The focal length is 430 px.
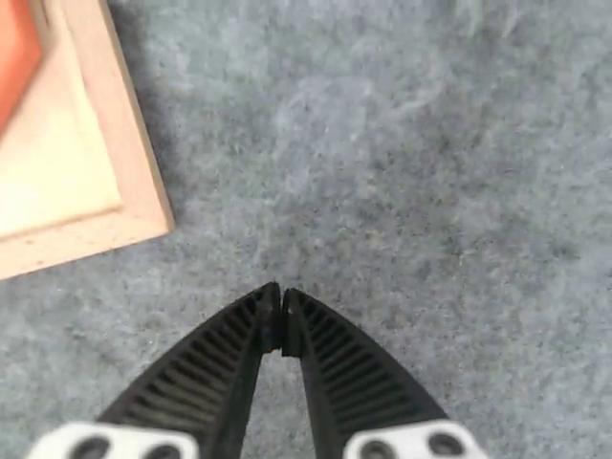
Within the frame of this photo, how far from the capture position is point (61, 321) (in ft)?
0.436

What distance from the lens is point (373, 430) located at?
0.078m

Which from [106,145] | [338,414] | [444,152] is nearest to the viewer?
[338,414]

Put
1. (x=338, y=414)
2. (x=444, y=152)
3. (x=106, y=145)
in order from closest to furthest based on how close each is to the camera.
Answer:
(x=338, y=414)
(x=106, y=145)
(x=444, y=152)

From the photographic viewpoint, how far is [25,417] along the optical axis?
0.134 meters

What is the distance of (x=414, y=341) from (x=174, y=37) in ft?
0.400

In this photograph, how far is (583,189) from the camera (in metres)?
0.147

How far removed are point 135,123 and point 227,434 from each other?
3.32 inches

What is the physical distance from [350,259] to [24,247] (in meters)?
0.096

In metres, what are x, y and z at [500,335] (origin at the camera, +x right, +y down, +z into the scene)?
(0.068, 0.038, 0.149)

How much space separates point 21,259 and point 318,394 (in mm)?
94

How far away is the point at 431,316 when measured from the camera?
14.5cm

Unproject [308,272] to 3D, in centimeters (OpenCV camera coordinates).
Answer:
(0.2, 1.5, 13.9)

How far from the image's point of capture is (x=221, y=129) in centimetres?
13.2

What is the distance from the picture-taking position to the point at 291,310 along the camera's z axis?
117mm

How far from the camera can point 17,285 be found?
13.1 centimetres

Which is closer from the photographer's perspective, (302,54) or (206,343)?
(206,343)

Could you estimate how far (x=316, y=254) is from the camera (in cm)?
13.9

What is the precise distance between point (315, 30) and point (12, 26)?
8.4cm

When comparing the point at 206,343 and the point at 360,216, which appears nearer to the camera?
the point at 206,343

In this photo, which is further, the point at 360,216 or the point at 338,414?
the point at 360,216

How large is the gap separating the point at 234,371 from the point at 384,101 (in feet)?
0.301

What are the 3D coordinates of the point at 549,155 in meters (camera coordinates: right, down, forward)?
(0.082, -0.023, 0.144)
